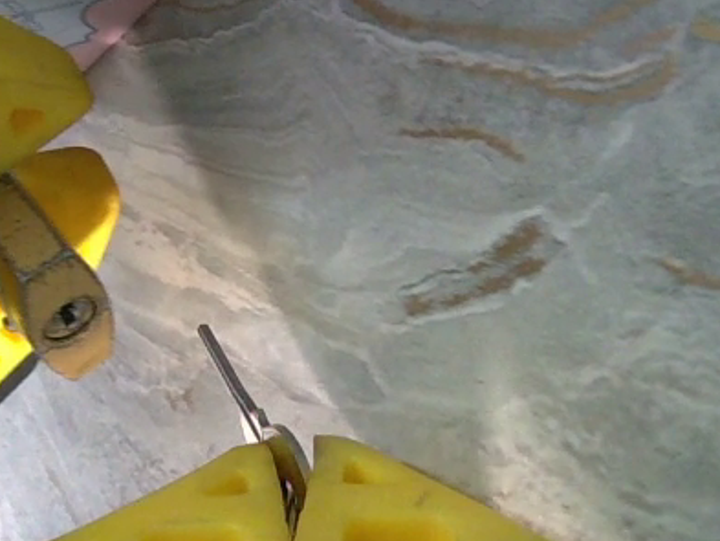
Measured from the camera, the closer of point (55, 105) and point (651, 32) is point (651, 32).
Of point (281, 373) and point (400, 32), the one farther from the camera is point (281, 373).
